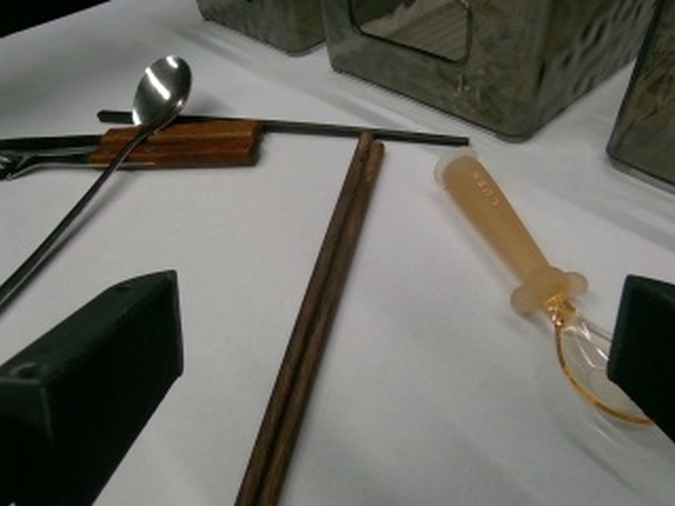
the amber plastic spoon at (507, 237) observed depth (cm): 17.0
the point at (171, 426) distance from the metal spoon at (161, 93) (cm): 19.5
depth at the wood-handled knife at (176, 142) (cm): 25.4
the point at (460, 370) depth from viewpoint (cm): 14.7
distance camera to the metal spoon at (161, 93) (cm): 26.6
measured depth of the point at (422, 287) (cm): 17.2
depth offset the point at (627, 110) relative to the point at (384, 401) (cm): 3.9
